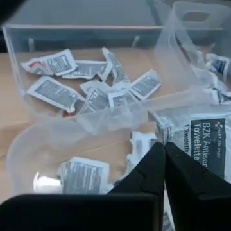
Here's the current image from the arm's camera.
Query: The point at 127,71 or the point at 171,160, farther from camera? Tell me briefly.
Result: the point at 127,71
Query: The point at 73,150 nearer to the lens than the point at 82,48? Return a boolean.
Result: true
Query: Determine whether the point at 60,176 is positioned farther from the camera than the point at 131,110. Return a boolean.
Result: false
